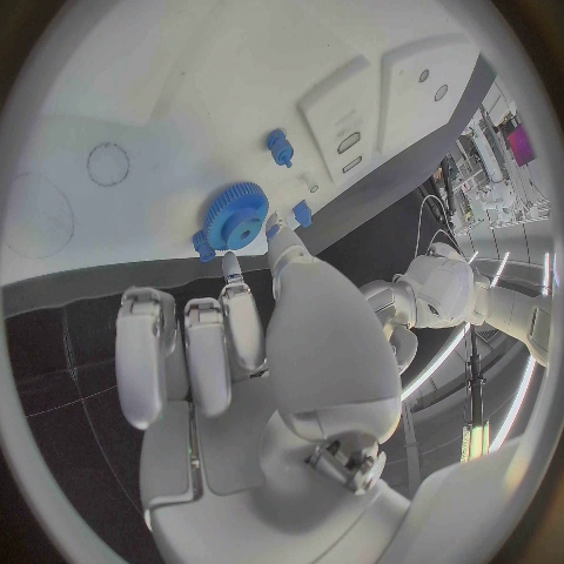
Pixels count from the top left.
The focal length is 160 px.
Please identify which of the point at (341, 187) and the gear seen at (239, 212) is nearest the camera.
gear seen at (239, 212)

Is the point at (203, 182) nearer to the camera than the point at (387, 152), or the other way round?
point at (203, 182)

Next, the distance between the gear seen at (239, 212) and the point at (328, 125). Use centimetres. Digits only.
8.6

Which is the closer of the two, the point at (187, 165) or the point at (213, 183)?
point at (187, 165)

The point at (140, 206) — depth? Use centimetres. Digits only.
7.7

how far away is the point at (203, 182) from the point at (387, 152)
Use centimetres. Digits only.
20.4

